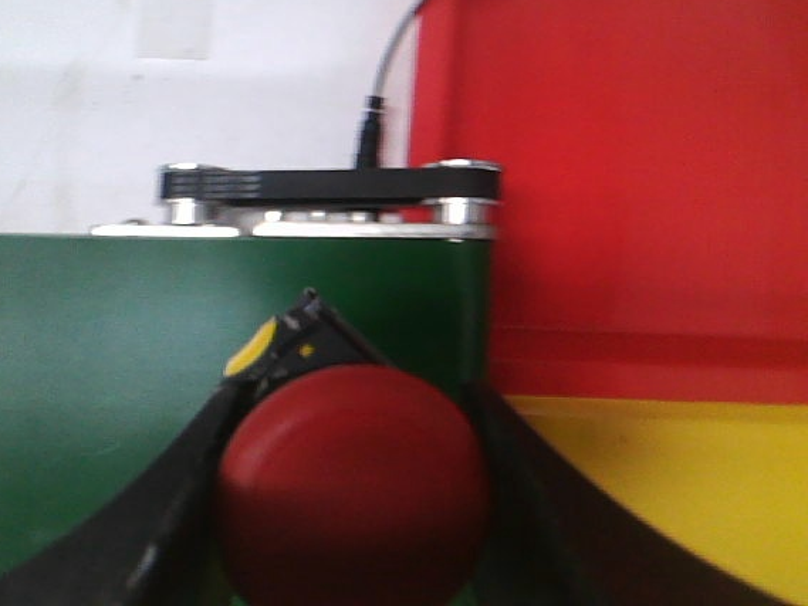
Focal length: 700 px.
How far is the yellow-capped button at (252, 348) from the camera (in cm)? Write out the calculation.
True size ≈ 1.2 cm
Opposite edges: (226, 376), (276, 324)
Size in the image = √((276 − 226)² + (376 − 324)²) = 72 px
Depth = focal length × true size / size in the image = 700 × 1.2 / 72 = 11.7 cm
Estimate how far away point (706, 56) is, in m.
0.304
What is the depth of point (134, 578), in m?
0.065
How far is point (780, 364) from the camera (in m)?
0.269
